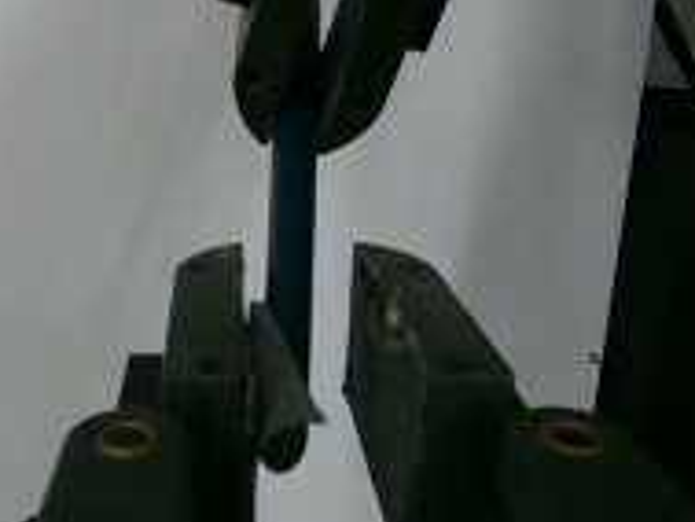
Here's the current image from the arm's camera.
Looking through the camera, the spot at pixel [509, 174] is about 239 mm away.
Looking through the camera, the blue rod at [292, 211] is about 122 mm away.
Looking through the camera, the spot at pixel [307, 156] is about 134 mm away.
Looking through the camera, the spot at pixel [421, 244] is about 229 mm away.
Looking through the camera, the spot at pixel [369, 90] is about 128 mm away.
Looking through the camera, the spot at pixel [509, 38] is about 258 mm away.
